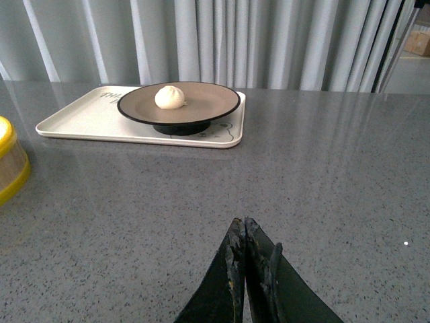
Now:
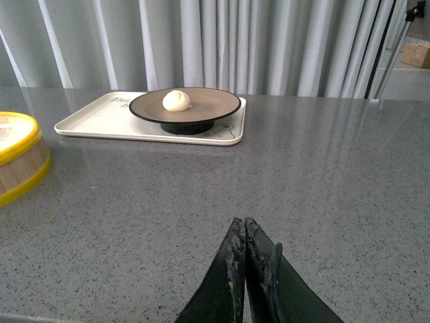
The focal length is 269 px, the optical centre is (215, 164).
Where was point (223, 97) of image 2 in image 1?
[221, 94]
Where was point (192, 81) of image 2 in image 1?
[187, 74]
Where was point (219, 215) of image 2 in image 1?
[216, 234]
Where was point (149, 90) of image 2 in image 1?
[142, 84]
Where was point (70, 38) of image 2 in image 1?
[55, 27]
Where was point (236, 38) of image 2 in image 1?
[235, 28]
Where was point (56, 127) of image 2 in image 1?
[37, 128]
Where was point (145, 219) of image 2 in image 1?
[132, 240]
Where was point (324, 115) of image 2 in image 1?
[329, 112]
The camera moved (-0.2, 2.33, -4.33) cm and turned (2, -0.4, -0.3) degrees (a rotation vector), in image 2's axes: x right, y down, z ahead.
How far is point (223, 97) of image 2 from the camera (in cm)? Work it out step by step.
Same point in image 1: (221, 94)
Lens distortion: small
Corrected for the turn = (221, 94) rotated by (-2, 0.4, 0.3) degrees = (223, 104)
Shift in y = 104 - 97 = 7 px, too small to triangulate
Estimated depth ≈ 60.0 cm
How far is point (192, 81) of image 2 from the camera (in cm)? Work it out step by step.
Same point in image 1: (187, 74)
Lens distortion: small
Corrected for the turn = (187, 74) rotated by (-2, 0.4, 0.3) degrees = (190, 84)
Shift in y = 84 - 81 = 3 px, too small to triangulate
Estimated depth ≈ 78.6 cm
